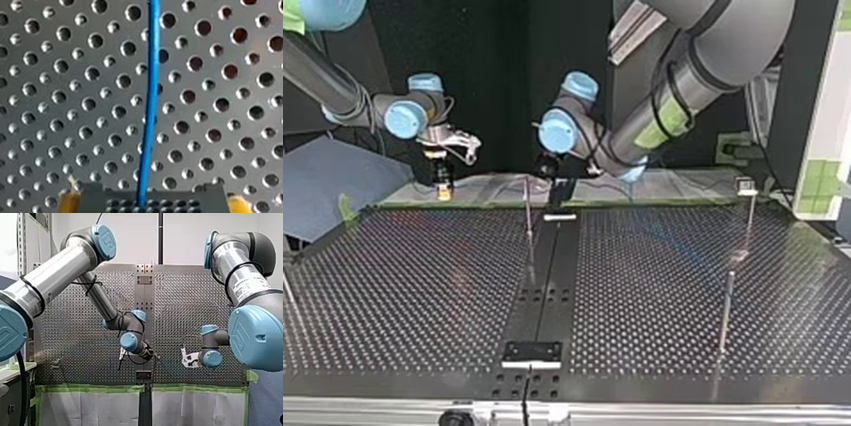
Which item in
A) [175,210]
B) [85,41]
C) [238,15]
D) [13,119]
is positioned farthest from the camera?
[13,119]

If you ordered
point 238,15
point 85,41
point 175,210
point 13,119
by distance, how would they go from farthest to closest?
point 13,119
point 85,41
point 238,15
point 175,210

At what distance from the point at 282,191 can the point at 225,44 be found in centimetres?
9.7

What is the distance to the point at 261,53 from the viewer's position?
9.65 inches

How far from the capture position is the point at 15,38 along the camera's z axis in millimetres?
279

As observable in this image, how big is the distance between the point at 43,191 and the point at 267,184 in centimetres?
15.4

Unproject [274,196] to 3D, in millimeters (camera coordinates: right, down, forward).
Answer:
(83, 56, 270)

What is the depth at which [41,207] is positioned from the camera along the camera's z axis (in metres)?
0.32

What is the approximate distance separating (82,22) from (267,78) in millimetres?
112

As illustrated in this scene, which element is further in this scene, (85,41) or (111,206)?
(85,41)

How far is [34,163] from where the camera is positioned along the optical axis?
0.997ft

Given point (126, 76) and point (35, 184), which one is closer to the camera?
point (126, 76)

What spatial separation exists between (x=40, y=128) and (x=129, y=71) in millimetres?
75

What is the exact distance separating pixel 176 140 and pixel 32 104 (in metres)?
0.10

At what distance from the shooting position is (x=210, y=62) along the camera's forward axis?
0.830 ft

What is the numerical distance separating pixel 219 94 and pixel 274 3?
57 millimetres

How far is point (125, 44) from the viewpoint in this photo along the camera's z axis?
26.4cm

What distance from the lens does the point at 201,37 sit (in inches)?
9.83

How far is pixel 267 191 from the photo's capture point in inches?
10.64

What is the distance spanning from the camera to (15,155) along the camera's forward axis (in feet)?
1.02

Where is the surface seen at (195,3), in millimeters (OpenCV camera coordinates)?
(29, -55, 245)

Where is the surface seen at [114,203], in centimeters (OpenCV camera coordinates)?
(-0.7, 2.7, 12.2)

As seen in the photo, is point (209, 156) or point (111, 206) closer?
point (111, 206)
